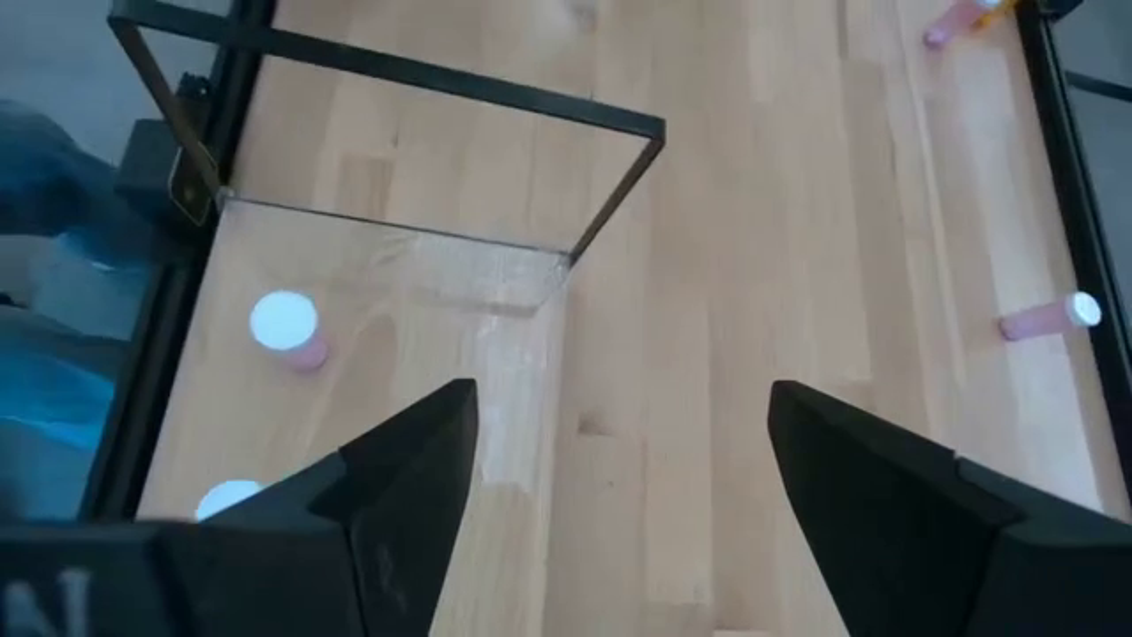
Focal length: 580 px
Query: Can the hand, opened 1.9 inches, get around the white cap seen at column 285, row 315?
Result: Yes
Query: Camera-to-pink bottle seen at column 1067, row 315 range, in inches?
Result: 17.4 inches
